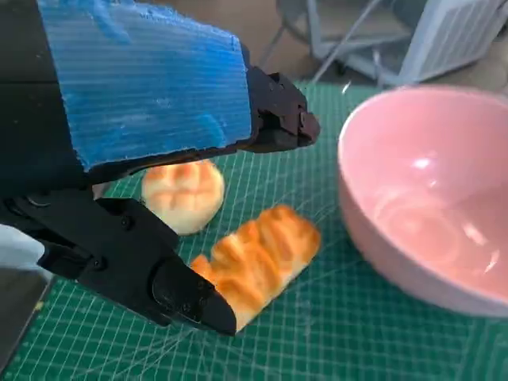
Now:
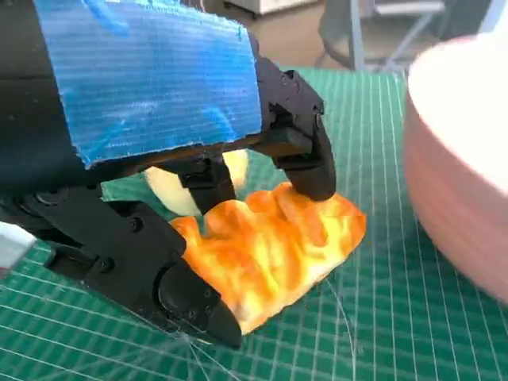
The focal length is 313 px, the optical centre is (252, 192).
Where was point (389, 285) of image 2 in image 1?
[330, 275]
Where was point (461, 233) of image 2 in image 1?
[367, 249]
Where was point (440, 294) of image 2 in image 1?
[363, 279]
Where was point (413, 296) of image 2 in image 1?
[346, 282]
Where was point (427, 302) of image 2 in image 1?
[355, 285]
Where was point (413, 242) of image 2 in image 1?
[348, 242]
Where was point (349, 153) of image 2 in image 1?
[303, 169]
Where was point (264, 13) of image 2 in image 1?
out of view
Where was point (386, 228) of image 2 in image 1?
[330, 232]
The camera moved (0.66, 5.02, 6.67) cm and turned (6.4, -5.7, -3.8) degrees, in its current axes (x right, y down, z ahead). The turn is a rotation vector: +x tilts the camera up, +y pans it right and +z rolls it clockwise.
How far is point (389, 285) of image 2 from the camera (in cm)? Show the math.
Match in image 1: (330, 275)
Lens distortion: small
Corrected for the turn = (330, 275) rotated by (-6.4, 5.7, 3.8) degrees = (360, 323)
Parallax in y = 323 − 285 = 38 px
Pixels from centre = 323 − 192 = 131 px
Depth = (focal length × move down − pixels from centre × move ahead) / parallax = (313 × 5.02 − 131 × 6.67) / 38 = (1571.26 − 873.77) / 38 = 697.49 / 38 = 18.4 cm
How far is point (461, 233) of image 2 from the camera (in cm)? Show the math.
Match in image 1: (367, 249)
Lens distortion: small
Corrected for the turn = (367, 249) rotated by (-6.4, 5.7, 3.8) degrees = (402, 299)
Parallax in y = 299 − 233 = 66 px
Pixels from centre = 299 − 192 = 107 px
Depth = (focal length × move down − pixels from centre × move ahead) / parallax = (313 × 5.02 − 107 × 6.67) / 66 = (1571.26 − 713.69) / 66 = 857.57 / 66 = 13.0 cm
